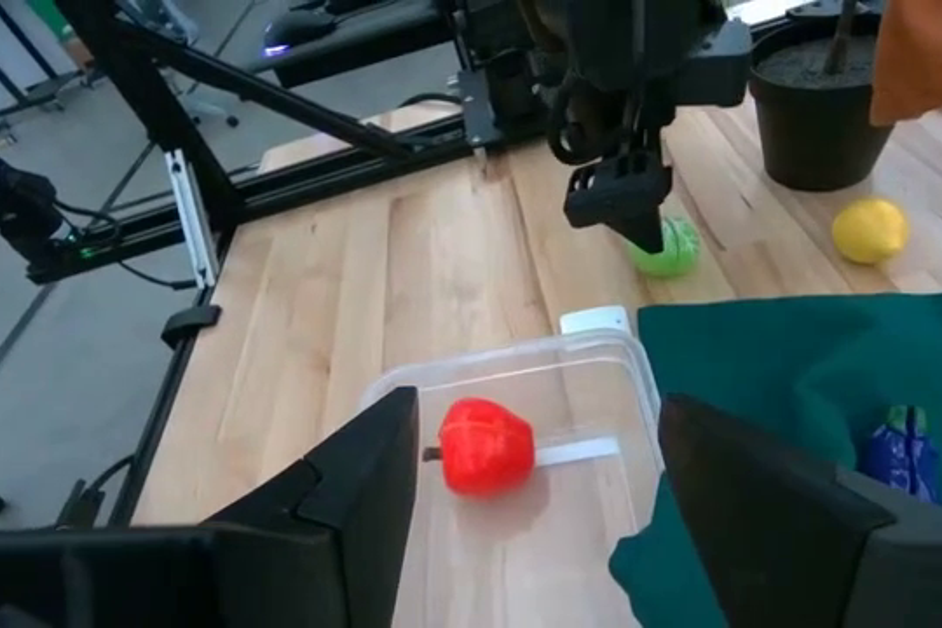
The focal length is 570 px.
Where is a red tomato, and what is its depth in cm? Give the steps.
Position in the image: (487, 442)
Opposite edges: (482, 400), (491, 496)
Size in the image = √((491 - 482)² + (496 - 400)²) = 96 px
Real size ≈ 5.5 cm
Distance = focal length × real size / size in the image = 570 × 5.5 / 96 = 32.7 cm
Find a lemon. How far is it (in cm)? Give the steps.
Position in the image: (871, 224)
Opposite edges: (855, 201), (884, 259)
Size in the image = √((884 - 855)² + (259 - 201)²) = 65 px
Real size ≈ 4.4 cm
Distance = focal length × real size / size in the image = 570 × 4.4 / 65 = 38.6 cm
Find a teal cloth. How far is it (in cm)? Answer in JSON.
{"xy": [805, 363], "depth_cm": 35.3}
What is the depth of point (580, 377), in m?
0.352
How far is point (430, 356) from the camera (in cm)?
45.1
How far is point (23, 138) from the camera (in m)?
3.850
